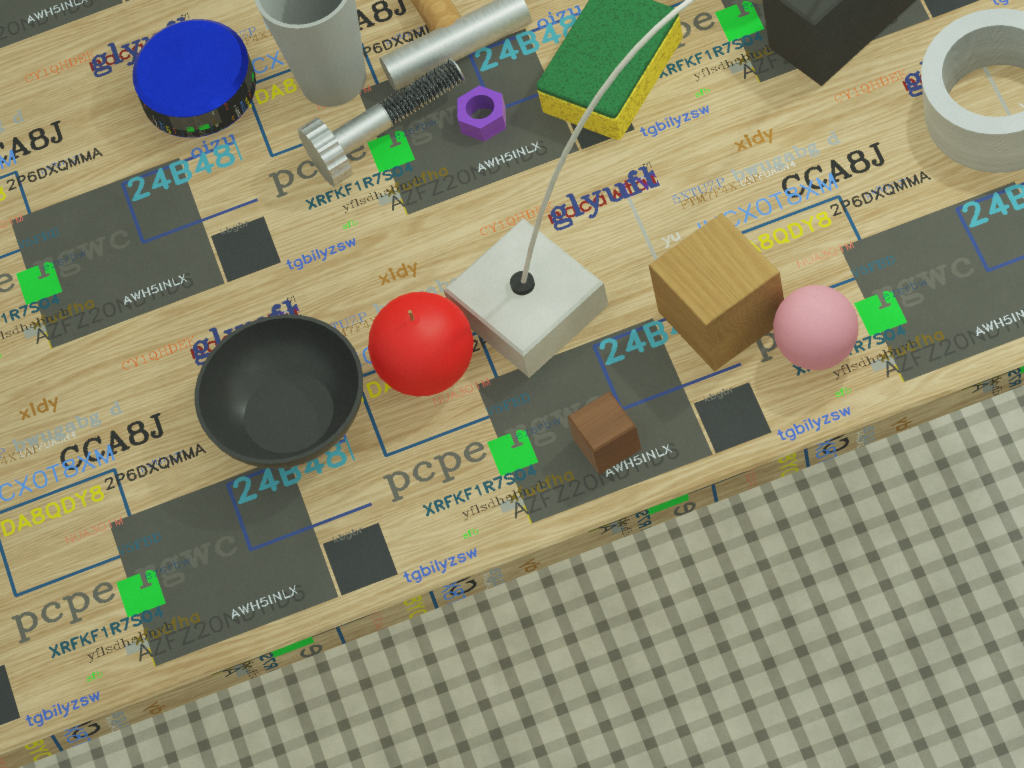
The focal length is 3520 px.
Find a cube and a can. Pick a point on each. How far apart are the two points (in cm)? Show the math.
Cube: pixel (604, 432), depth ≈ 232.2 cm
Can: pixel (194, 78), depth ≈ 251.3 cm
Difference across the image ≈ 38.1 cm
Depth difference = 251.3 − 232.2 = 19.1 cm
Total distance = √(difference across the image² + depth difference²) = √(38.1² + 19.1²) = 42.6 cm
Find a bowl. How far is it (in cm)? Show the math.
Location: (279, 391)
Edges: (195, 391), (362, 391)
Apparent span = 362 − 195 = 167 px
Actual span ≈ 11.3 cm
Distance = focal length × actual span / apparent span = 3520 × 11.3 / 167 = 238.2 cm
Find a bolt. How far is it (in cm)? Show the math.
Location: (372, 122)
Edges: (312, 160), (459, 68)
Apparent span = √((459 − 312)² + (160 − 68)²) = 173 px
Actual span ≈ 12.4 cm
Distance = focal length × actual span / apparent span = 3520 × 12.4 / 173 = 252.3 cm
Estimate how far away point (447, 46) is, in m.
2.509
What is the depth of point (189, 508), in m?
2.378
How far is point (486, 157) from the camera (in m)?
2.485
